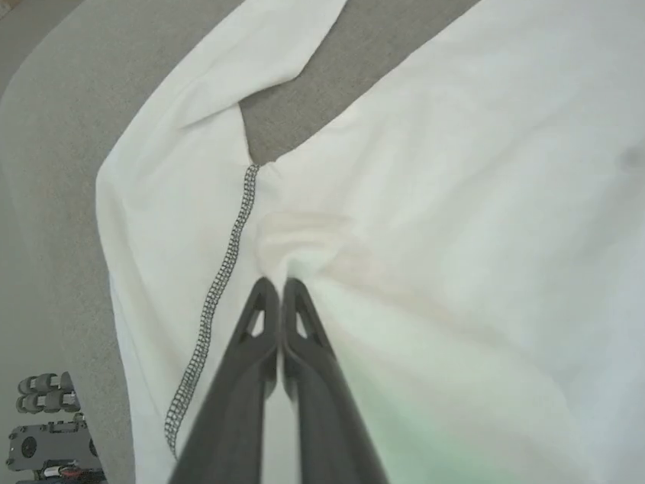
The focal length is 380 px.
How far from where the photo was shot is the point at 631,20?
18.3cm

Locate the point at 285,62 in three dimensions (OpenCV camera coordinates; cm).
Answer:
(-2.1, -9.9, 20.9)

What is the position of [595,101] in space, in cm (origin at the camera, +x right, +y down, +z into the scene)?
(11.5, -5.9, 17.7)

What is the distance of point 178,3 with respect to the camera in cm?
24.3

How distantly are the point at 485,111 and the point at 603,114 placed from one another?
0.147ft

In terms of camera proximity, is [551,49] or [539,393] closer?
[539,393]

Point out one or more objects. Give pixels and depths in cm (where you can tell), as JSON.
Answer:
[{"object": "garment", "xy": [540, 169]}, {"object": "grey table", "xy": [80, 94], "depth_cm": 23.5}]

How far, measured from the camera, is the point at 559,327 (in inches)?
6.26

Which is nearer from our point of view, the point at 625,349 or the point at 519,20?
the point at 625,349

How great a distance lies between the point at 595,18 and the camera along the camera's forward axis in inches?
7.36

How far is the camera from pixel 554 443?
14.7 cm

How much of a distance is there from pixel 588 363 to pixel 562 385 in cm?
1.2

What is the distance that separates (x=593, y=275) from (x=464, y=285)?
48mm

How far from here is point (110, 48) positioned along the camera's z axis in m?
0.242

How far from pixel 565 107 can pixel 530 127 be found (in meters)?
0.016

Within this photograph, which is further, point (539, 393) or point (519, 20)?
point (519, 20)

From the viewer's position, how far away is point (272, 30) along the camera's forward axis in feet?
0.715

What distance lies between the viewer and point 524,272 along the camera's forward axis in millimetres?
168
